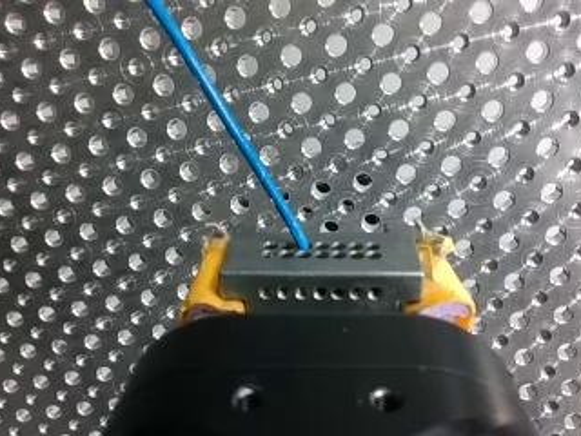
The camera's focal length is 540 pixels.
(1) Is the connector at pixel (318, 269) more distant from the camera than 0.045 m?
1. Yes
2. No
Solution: 1. Yes
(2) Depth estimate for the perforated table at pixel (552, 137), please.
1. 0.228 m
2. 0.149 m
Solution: 1. 0.228 m
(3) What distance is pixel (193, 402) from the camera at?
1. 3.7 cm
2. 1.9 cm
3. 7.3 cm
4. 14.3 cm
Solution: 3. 7.3 cm
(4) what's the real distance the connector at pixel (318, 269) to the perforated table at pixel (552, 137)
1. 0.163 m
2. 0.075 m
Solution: 1. 0.163 m
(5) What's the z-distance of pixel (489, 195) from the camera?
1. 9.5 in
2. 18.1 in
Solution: 1. 9.5 in
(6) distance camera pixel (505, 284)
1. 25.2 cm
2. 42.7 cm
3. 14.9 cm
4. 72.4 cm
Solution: 1. 25.2 cm
